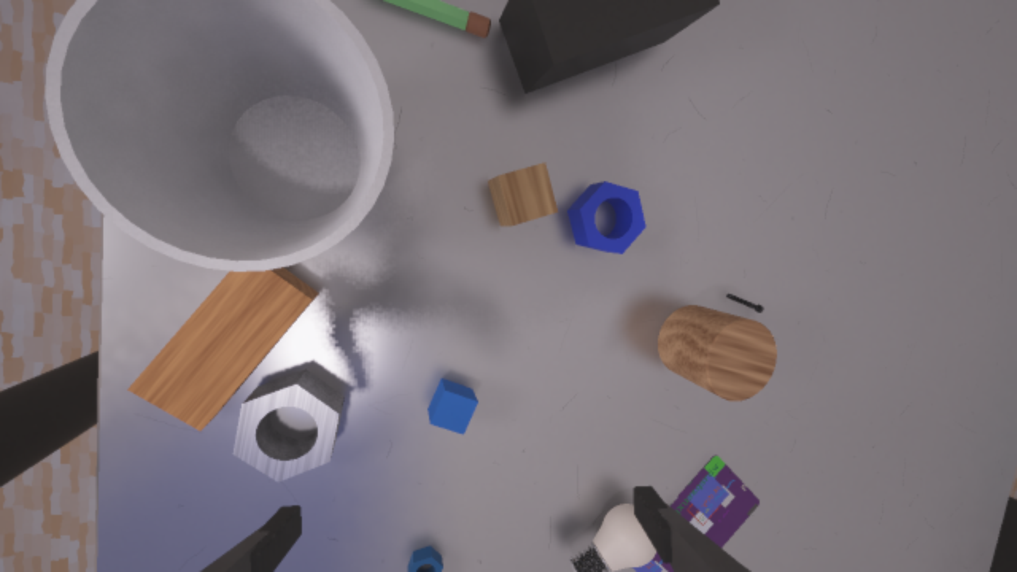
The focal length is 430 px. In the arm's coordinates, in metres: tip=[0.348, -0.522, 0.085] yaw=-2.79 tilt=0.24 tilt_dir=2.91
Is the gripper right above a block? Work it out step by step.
Block: pixel (452, 405)
Going straight down, the gripper lands at: (446, 417)
Offset right in the picture: about 0.003 m
Offset up in the picture: about 0.005 m
Picture right, in the arm's axes = (cos(yaw), sin(yaw)) = (cos(-2.79), sin(-2.79)) = (-0.939, -0.344)
Picture up, in the arm's axes = (-sin(yaw), cos(yaw)) = (0.344, -0.939)
Move = offset right * picture right + offset up * picture up = 0.003 * (-0.939, -0.344) + 0.005 * (0.344, -0.939) = (-0.001, -0.006) m
Target = tip + move = (0.348, -0.522) + (-0.001, -0.006) = (0.347, -0.528) m
Distance to move = sqrt((-0.001)^2 + (-0.006)^2) = 0.006 m
Lined up (within 0.02 m)? 0.006 < 0.02, so yes
